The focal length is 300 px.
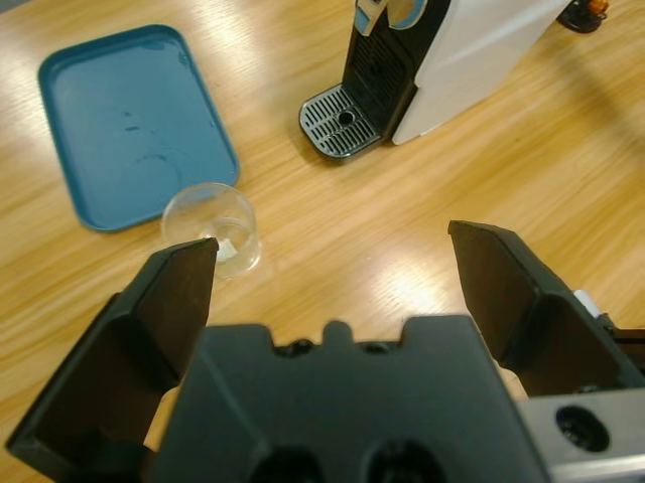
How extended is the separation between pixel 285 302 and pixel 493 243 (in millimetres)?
254

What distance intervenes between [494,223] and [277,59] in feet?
1.136

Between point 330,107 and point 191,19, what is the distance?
0.222 m

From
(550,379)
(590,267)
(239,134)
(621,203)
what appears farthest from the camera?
(621,203)

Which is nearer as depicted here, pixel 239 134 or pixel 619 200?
pixel 239 134

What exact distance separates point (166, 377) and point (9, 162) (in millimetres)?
397

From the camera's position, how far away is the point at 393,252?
0.350m

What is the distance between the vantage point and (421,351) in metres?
0.051

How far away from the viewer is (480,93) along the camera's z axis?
37.7 cm

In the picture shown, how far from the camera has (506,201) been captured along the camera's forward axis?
15.17 inches

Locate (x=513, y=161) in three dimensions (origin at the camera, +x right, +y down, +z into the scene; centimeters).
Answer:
(24.7, -13.3, 40.0)

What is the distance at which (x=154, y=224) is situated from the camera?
31.9 centimetres

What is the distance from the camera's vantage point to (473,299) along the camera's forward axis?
104 mm

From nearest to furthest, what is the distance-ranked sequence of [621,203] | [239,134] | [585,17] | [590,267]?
1. [239,134]
2. [590,267]
3. [621,203]
4. [585,17]

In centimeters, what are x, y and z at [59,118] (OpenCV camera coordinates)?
(-30.1, -16.0, 32.6)

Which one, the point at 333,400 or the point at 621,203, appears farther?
the point at 621,203

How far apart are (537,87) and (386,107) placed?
287 mm

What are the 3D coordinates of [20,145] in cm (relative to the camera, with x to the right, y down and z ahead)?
(-33.6, -12.6, 31.4)

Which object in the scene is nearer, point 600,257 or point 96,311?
point 96,311

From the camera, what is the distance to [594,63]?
0.463 meters

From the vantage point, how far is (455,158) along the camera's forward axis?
1.275ft

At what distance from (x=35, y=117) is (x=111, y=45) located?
12.1cm

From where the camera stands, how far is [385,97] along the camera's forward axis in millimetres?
307
